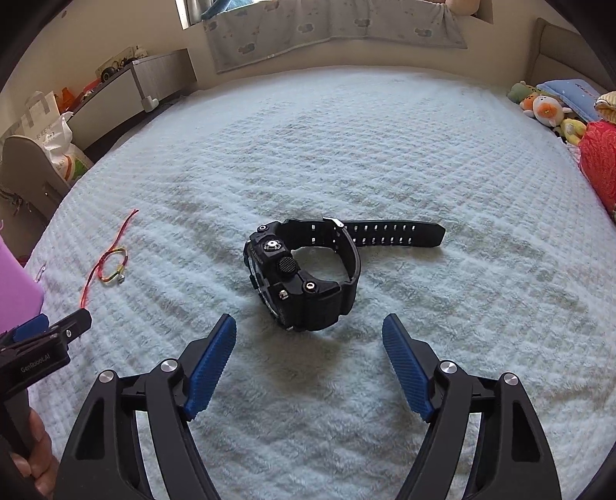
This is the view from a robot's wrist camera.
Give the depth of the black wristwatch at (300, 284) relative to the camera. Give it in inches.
4.2 in.
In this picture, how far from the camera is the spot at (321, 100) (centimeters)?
38.2 cm.
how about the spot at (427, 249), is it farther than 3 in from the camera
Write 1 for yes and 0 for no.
1
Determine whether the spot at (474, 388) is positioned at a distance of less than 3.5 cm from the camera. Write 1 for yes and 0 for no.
0
